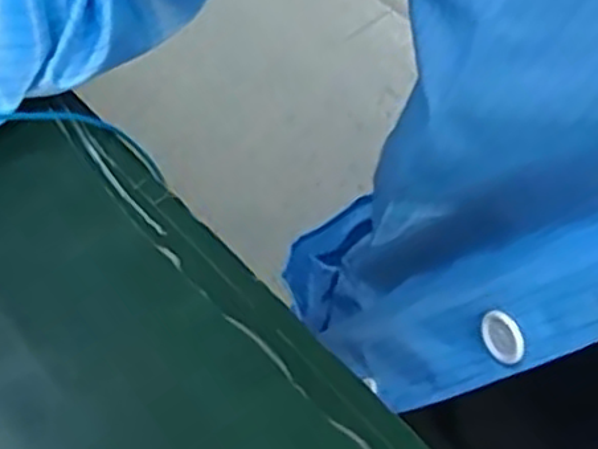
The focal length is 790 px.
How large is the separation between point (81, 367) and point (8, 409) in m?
0.026

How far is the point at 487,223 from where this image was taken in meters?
0.334

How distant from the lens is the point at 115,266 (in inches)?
10.29

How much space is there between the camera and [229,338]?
253 mm

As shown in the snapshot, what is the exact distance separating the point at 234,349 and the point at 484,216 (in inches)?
5.24

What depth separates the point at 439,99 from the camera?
28.0 cm

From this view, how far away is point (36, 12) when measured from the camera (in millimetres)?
261

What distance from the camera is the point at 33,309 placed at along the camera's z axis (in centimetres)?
25.0

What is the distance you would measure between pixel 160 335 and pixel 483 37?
0.133 metres

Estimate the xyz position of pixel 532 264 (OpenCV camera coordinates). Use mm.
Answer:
(79, 15, 292)

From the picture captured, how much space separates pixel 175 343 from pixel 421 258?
0.164 metres

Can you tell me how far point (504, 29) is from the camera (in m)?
0.254

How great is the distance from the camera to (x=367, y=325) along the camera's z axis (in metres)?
0.401

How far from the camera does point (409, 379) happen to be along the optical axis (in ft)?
1.169

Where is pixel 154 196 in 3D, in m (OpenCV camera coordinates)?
(-0.052, -0.010, 0.280)

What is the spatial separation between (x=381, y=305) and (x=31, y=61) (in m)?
0.205

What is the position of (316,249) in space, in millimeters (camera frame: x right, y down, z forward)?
(10, 18, 556)

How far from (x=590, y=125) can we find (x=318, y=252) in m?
0.318
